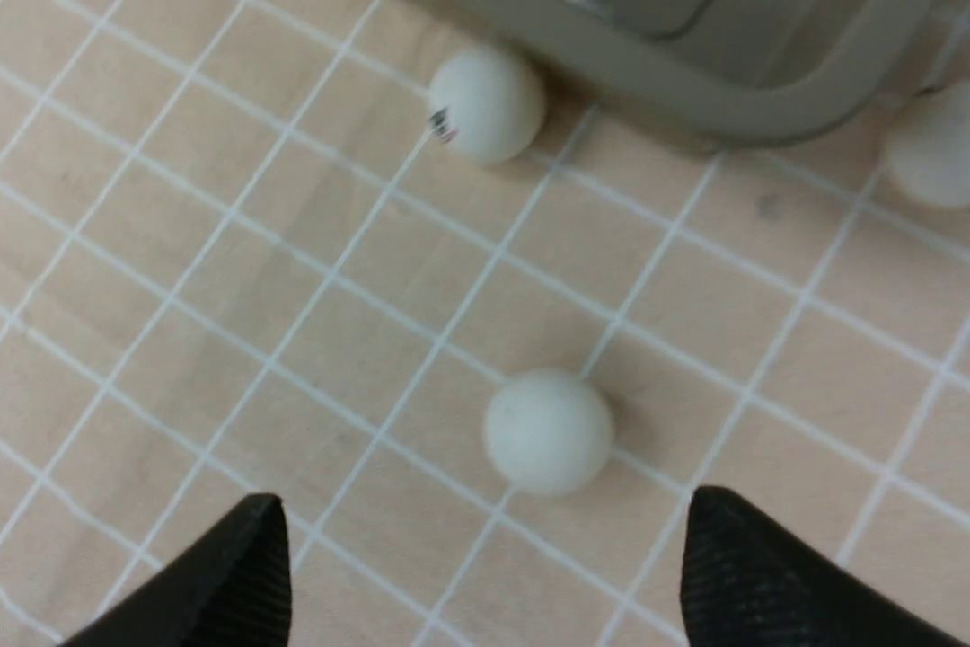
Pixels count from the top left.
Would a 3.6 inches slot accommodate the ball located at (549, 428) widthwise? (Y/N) Y
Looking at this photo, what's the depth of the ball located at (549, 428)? approximately 23.8 centimetres
